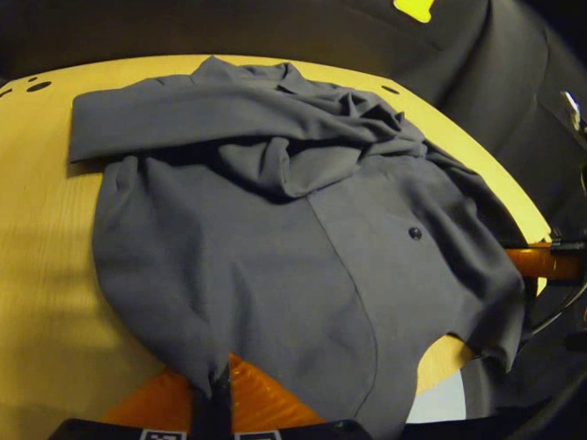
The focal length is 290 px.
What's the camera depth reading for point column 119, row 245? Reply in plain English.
About 15.3 cm from the camera.

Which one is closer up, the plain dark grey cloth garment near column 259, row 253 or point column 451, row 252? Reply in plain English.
Pretty sure it's the plain dark grey cloth garment near column 259, row 253.

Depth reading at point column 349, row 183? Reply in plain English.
26.9 cm, roughly.

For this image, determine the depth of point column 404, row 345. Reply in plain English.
Close to 16.3 cm.

